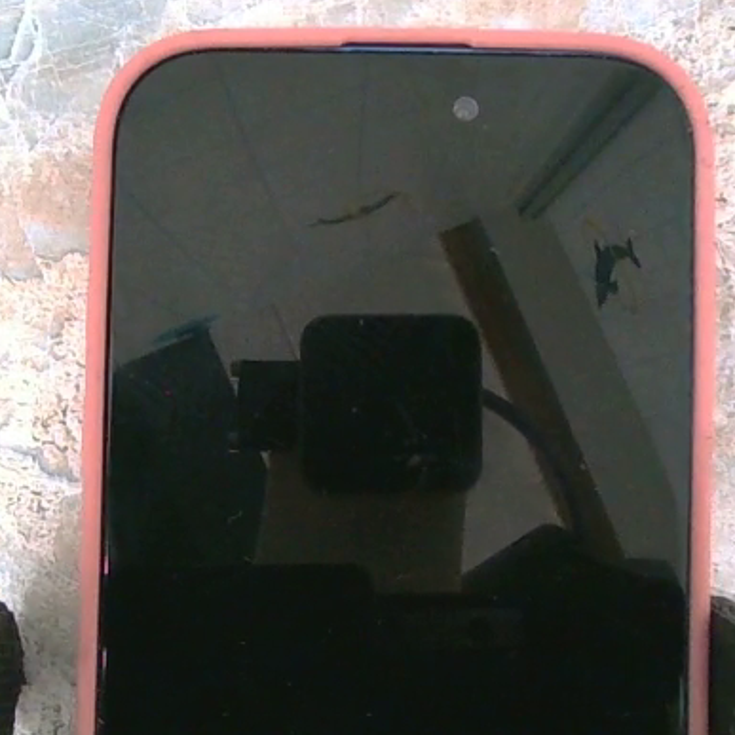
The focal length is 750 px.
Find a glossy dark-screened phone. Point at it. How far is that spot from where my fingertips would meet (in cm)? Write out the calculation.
Where the fingertips would meet: at (352, 641), depth ≈ 9.6 cm
Glossy dark-screened phone: at (395, 585), depth ≈ 8.9 cm
Forward = object depth - fingertip depth = 8.9 - 9.6 = -0.7 cm
Right of the fingertips ≈ 0.5 cm
Down from the fingertips ≈ -0.9 cm
Total distance = √(forward² + right² + down²) = √((-0.7)² + 0.5² + (-0.9)²) = 1.2 cm
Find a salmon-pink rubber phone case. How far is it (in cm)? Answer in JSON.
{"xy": [282, 38], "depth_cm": 9.1}
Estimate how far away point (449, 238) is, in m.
0.091
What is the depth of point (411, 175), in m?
0.091
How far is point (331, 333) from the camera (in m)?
0.090
